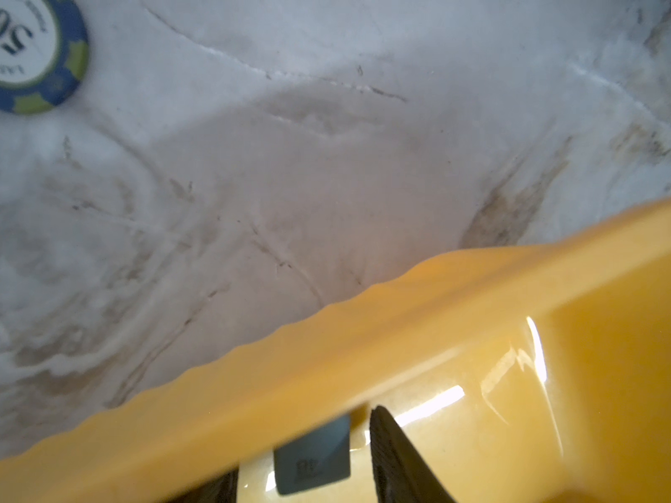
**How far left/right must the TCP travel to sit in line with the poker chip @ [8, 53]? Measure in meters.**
0.084 m left

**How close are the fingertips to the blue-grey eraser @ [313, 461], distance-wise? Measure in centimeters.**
~1.1 cm

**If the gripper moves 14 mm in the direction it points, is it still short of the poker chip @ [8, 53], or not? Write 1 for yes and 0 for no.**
1

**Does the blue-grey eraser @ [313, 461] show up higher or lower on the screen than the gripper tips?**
lower

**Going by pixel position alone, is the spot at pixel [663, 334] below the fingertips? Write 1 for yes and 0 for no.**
0

